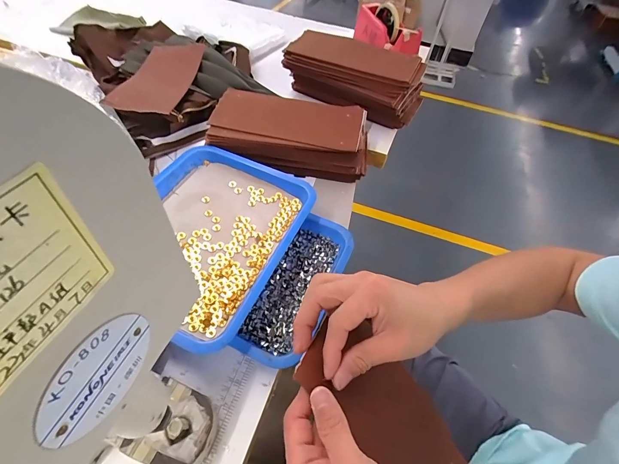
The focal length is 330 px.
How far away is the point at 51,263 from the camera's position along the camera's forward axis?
0.095 m

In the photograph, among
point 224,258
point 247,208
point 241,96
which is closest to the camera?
point 224,258

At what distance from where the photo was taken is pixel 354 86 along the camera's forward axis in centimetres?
61.4

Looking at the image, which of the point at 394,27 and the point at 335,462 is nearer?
the point at 335,462

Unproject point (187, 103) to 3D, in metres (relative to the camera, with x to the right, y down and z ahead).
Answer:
(-0.217, -0.229, 0.582)

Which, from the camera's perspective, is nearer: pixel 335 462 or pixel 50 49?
pixel 335 462

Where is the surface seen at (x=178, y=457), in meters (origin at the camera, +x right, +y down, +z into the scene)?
(-0.121, 0.209, 0.302)

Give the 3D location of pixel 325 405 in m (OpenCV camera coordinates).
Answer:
(0.012, 0.135, 0.254)

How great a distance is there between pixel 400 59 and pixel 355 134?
0.641 ft

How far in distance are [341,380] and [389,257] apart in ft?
4.043

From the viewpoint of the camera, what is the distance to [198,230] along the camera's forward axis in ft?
1.470

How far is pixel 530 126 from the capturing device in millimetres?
1893

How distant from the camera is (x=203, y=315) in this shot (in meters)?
0.381

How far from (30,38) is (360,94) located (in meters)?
0.807

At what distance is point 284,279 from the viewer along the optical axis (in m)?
0.448

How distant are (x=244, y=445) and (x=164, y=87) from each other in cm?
58.5

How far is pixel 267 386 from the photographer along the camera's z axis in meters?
0.373

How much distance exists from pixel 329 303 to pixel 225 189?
0.945ft

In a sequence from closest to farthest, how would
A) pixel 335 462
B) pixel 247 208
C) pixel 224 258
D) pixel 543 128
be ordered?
pixel 335 462 < pixel 224 258 < pixel 247 208 < pixel 543 128

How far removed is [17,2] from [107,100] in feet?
2.281

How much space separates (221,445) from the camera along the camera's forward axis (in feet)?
1.102

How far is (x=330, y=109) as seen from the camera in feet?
1.896

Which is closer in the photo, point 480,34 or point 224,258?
point 224,258
